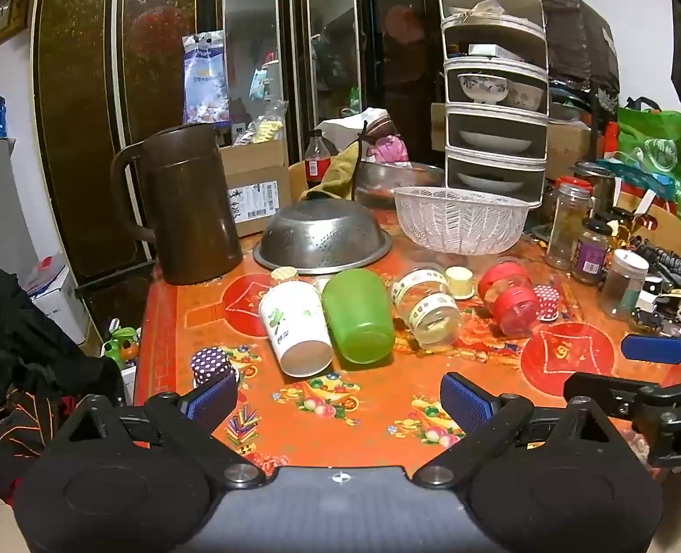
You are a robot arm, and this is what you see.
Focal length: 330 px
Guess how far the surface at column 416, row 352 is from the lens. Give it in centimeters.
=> 34.3 cm
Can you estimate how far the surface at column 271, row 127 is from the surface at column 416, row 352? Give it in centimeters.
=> 57.7 cm
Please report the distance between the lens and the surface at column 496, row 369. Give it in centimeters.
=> 30.9 cm
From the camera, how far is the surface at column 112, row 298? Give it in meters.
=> 1.016 m
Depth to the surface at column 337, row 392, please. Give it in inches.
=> 11.8 in
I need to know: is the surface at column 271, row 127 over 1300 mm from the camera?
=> no
